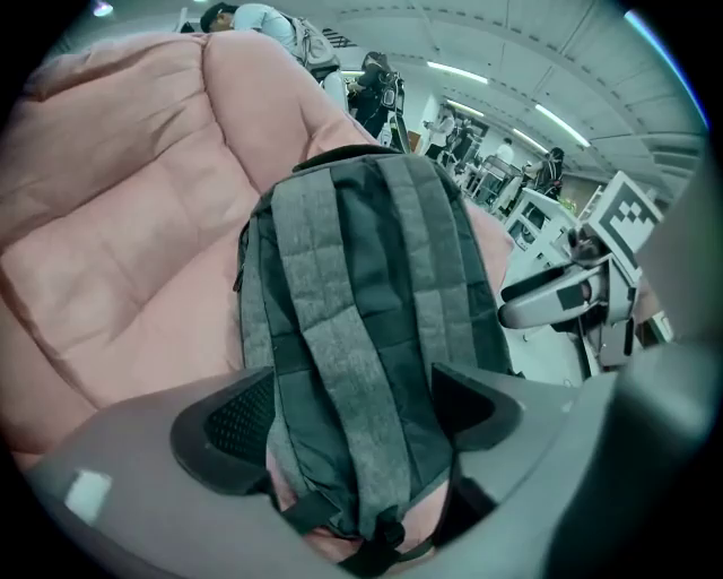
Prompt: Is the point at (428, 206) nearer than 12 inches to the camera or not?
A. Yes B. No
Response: A

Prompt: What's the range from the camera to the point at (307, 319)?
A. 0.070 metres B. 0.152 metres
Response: B

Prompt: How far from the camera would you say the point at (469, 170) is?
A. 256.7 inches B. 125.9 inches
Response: B

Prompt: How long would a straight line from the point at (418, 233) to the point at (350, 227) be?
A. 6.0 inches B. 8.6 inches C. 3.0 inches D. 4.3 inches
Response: C

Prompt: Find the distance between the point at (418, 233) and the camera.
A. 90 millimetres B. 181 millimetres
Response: B

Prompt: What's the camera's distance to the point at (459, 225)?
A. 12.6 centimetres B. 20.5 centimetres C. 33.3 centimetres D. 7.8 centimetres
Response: B

